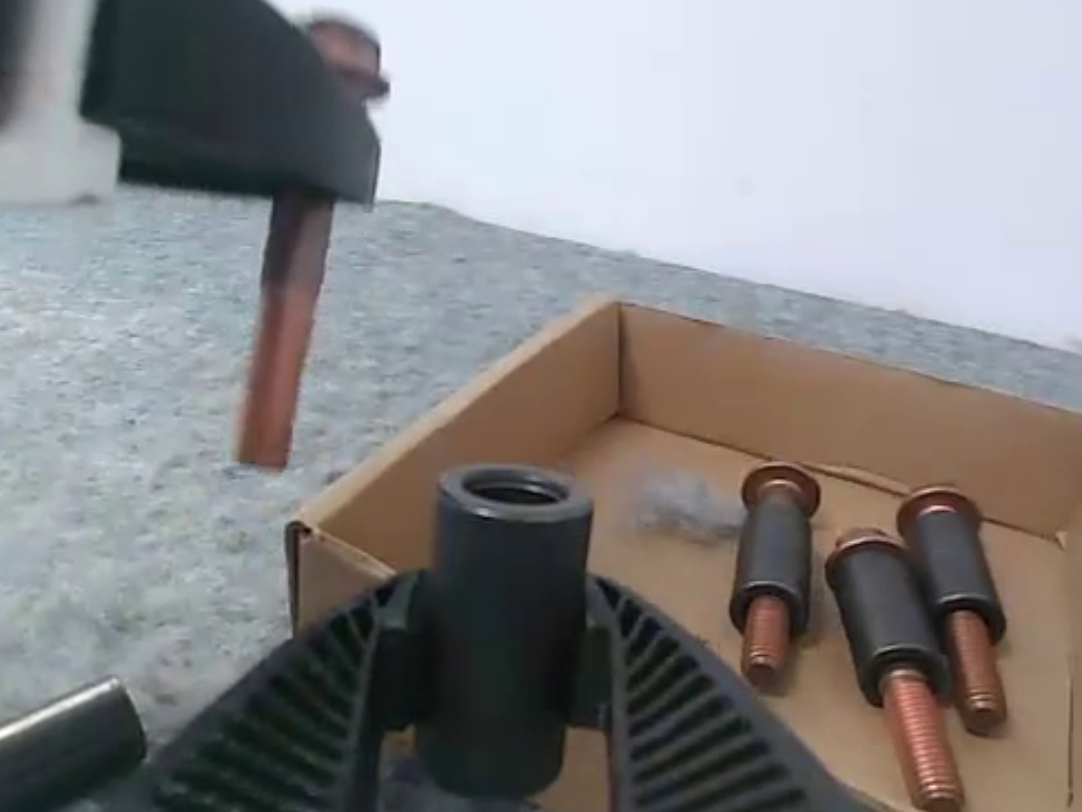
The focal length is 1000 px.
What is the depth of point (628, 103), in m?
0.464
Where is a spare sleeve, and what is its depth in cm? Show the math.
Position in the image: (32, 757)
Endpoints: (16, 720), (57, 811)
Size in the image = sqrt((57 - 16)^2 + (811 - 720)^2) = 100 px
Real size ≈ 1.9 cm
Depth = focal length * real size / size in the image = 1000 * 1.9 / 100 = 19.0 cm
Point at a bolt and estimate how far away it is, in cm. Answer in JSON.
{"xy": [282, 338], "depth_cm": 15.6}
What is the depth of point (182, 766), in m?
0.087
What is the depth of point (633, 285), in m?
0.456
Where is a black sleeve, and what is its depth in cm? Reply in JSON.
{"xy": [504, 571], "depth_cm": 11.3}
